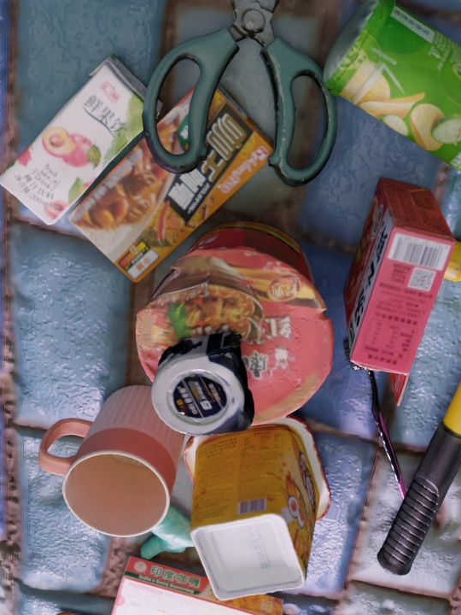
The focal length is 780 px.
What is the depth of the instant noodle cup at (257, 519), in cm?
65.1
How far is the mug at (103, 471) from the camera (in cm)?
65.1
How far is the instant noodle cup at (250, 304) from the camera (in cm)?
58.5
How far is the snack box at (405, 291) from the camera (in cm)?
56.3
